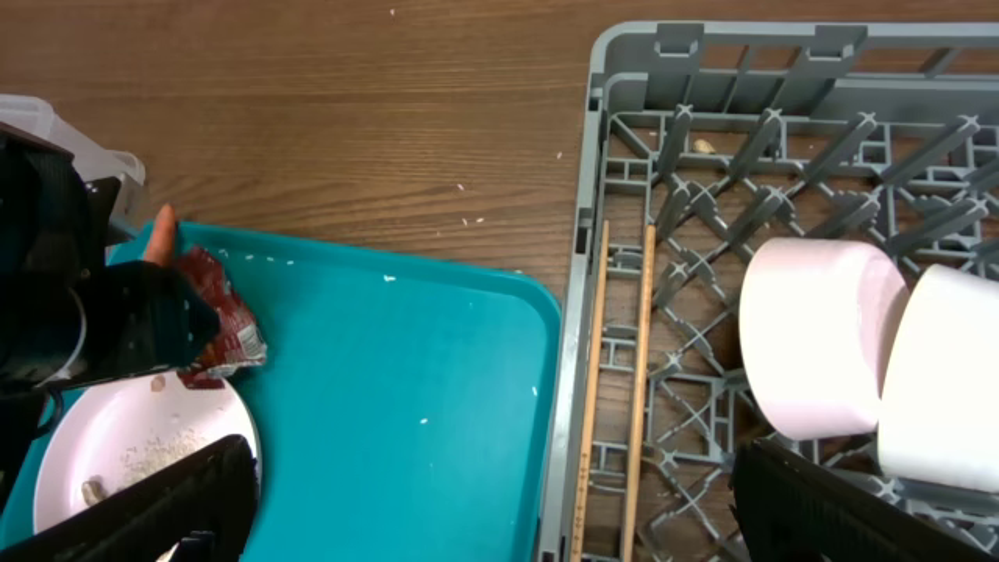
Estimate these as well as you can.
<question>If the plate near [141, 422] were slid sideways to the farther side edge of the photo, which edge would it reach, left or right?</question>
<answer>Right.</answer>
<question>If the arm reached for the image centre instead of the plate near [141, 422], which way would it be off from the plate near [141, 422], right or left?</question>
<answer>Right.</answer>
